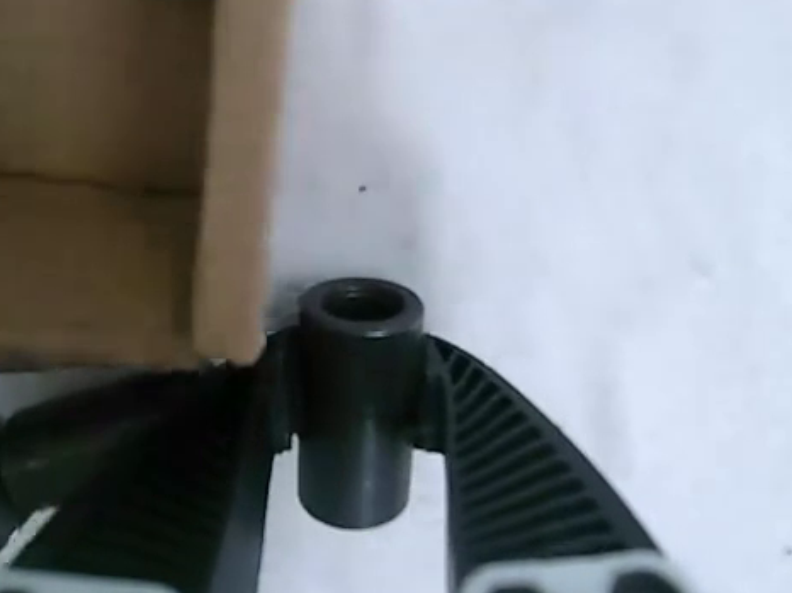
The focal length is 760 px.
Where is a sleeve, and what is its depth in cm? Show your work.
Position in the image: (357, 437)
Edges: (362, 279), (362, 529)
Apparent span = 529 - 279 = 250 px
Physical span ≈ 4.2 cm
Depth = focal length · physical span / apparent span = 760 · 4.2 / 250 = 12.8 cm
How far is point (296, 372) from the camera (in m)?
0.12
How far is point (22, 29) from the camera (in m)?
0.12
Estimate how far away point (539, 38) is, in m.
0.13
